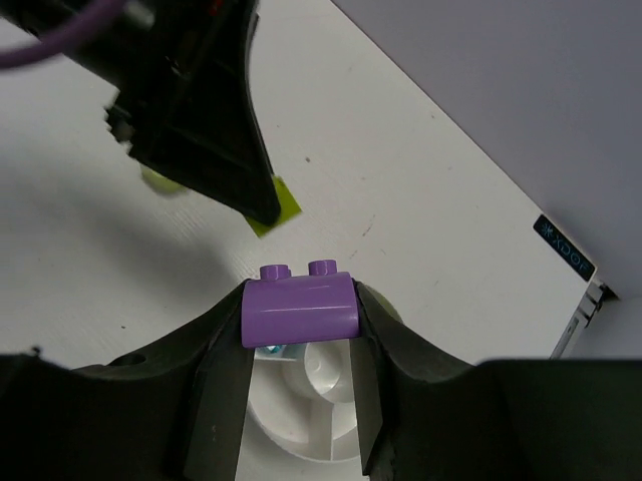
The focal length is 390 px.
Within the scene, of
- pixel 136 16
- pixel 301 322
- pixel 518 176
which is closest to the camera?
pixel 301 322

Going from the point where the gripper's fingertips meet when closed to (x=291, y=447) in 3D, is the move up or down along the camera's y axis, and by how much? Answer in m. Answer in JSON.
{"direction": "down", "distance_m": 0.151}

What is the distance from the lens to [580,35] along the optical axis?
1.305 ft

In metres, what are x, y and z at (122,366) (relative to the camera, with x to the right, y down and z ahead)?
(-0.036, 0.022, 0.071)

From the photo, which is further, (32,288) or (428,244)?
(428,244)

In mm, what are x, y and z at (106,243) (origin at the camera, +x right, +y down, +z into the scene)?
(-214, -3, 388)

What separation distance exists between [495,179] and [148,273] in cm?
46.5

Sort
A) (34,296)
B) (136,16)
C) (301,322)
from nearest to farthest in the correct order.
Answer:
(301,322)
(136,16)
(34,296)

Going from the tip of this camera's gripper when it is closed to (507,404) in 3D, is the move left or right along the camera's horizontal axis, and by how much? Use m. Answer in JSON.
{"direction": "right", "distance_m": 0.022}

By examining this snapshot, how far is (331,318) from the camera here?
0.108 metres

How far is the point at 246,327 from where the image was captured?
0.111 m

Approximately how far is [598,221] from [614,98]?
0.568 ft

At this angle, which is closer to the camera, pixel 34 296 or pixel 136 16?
pixel 136 16

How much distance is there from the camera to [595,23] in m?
0.383

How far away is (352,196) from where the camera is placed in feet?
1.579

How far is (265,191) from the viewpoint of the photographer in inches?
8.80

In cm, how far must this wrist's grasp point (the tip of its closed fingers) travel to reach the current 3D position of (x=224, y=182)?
9.7

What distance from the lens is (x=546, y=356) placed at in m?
0.492

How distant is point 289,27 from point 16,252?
42.4 cm

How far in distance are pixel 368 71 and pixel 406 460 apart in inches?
22.11

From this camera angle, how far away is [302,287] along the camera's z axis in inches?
4.42

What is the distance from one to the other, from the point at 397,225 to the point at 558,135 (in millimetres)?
227

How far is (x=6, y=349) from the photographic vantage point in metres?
0.340

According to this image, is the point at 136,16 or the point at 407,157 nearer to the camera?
the point at 136,16

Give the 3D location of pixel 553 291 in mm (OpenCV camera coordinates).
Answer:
(313, 60, 525)

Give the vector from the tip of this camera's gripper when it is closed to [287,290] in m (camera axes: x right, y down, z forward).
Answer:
(-0.003, -0.004, -0.038)

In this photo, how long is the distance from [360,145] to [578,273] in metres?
0.355
